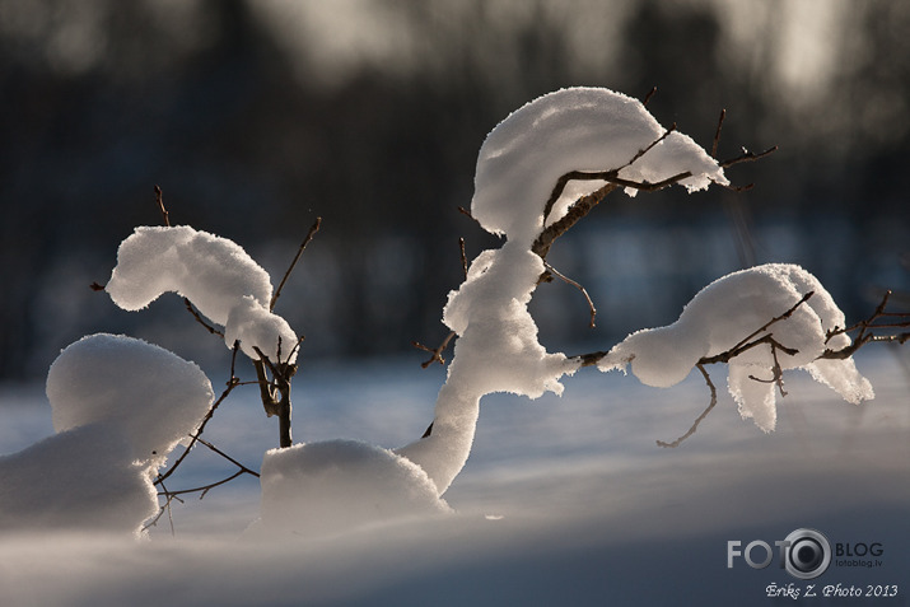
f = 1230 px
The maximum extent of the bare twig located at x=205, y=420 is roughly 15.2 centimeters.
